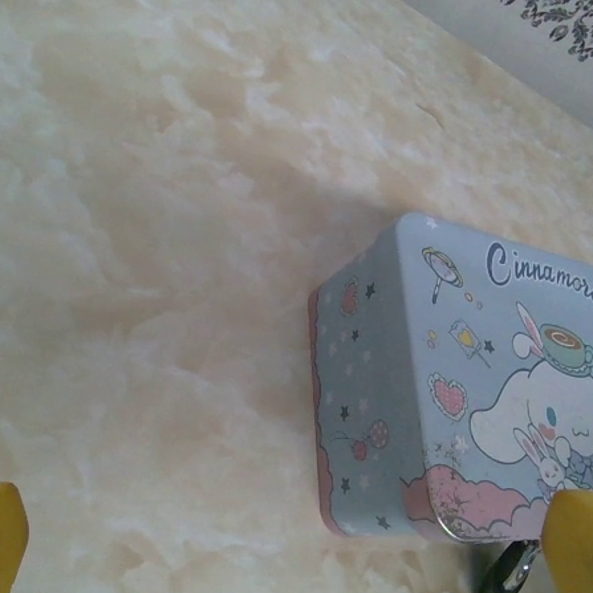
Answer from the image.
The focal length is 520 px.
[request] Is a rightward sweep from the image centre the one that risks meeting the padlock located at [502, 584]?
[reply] Yes.
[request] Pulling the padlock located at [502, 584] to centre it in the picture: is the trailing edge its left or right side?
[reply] Right.
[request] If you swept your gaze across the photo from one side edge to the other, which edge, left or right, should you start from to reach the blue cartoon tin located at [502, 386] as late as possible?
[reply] Left.
